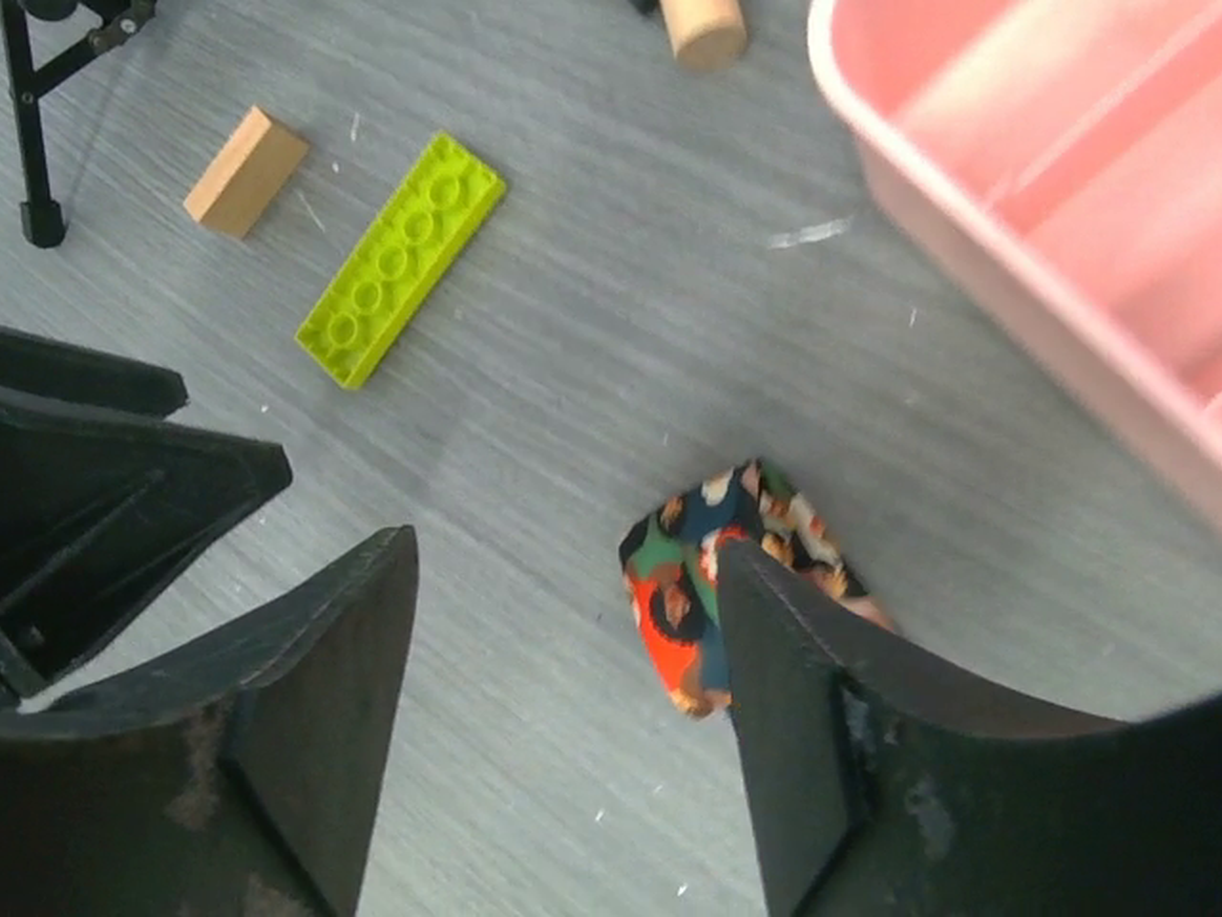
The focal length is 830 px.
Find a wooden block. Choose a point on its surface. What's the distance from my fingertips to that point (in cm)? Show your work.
Where the fingertips would meet: pixel (560, 554), depth ≈ 14.9 cm
Wooden block: pixel (254, 163), depth ≈ 32.3 cm
Forward = object depth - fingertip depth = 32.3 - 14.9 = 17.4 cm
Right of the fingertips ≈ -12.4 cm
Down from the fingertips ≈ -13.4 cm
Distance = sqrt(forward^2 + right^2 + down^2) = sqrt(17.4^2 + (-12.4)^2 + (-13.4)^2) = 25.2 cm
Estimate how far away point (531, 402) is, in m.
0.296
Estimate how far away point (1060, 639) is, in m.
0.233
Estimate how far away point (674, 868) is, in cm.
26.8
